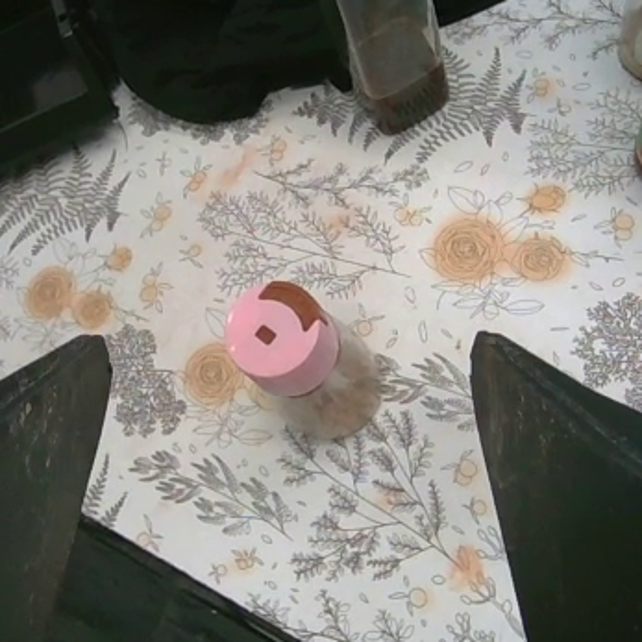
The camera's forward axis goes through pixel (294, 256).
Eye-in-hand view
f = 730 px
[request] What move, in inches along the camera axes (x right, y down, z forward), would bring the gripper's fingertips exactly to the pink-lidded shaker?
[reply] [0.3, 1.1, 6.9]
